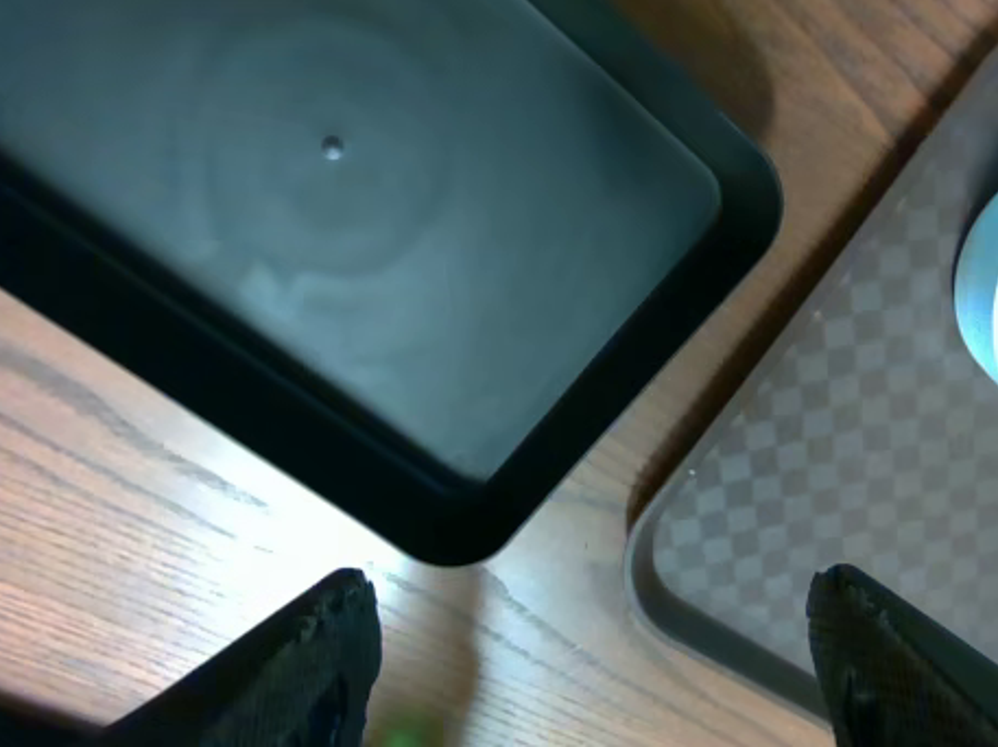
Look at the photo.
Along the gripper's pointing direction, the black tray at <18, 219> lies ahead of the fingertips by 17.1 cm.
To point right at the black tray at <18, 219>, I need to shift 20.0 cm to the left and 0.6 cm up.
